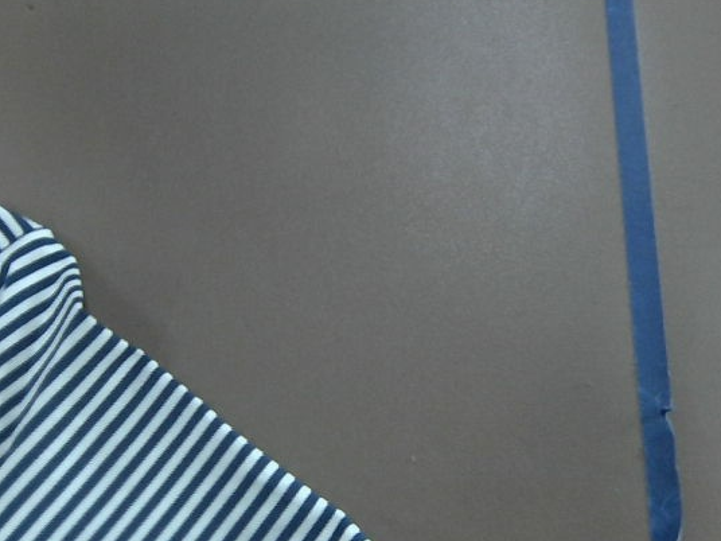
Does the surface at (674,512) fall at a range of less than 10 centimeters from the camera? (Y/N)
N.
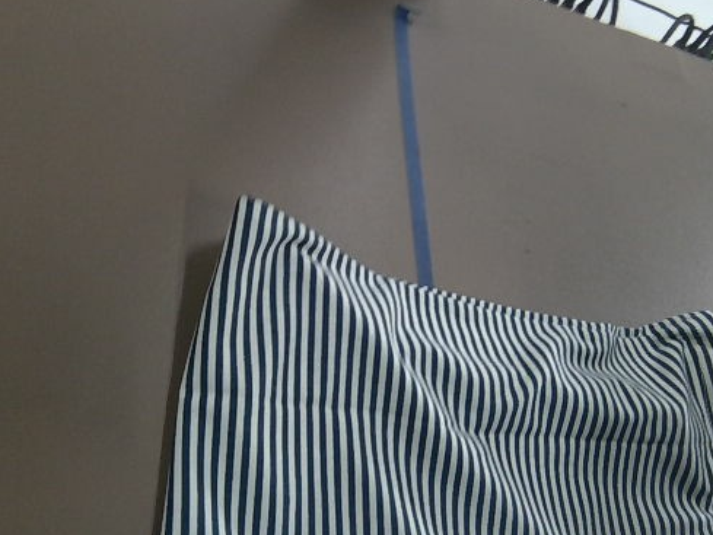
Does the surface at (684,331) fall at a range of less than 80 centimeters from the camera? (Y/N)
Y.
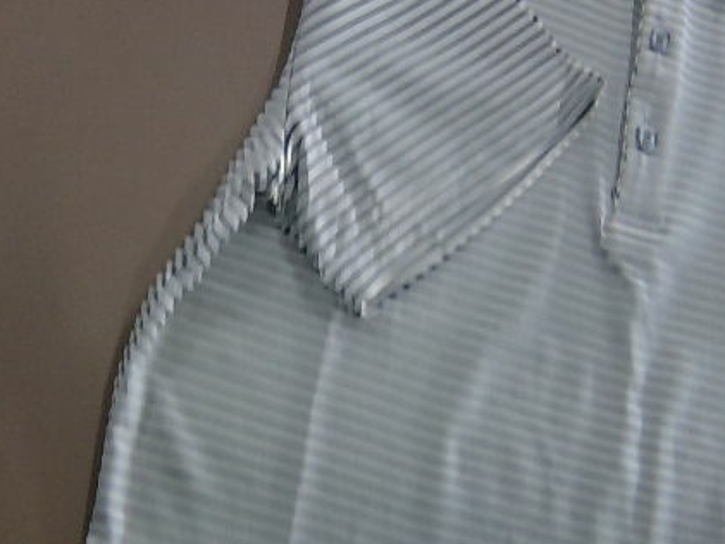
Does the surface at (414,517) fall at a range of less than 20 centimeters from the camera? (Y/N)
N.
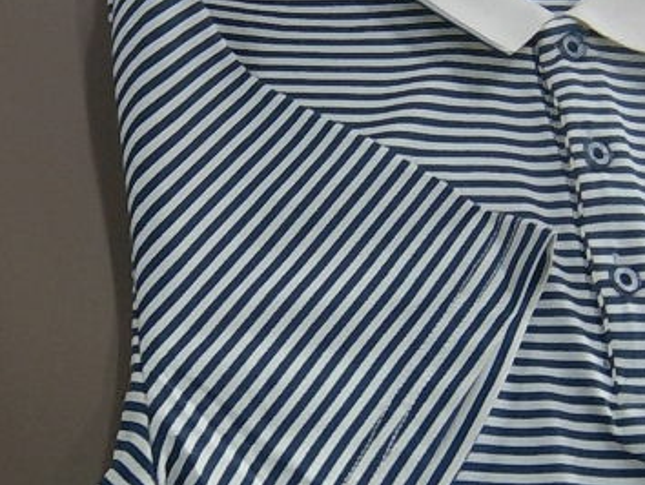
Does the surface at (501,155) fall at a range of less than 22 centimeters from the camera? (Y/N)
N.
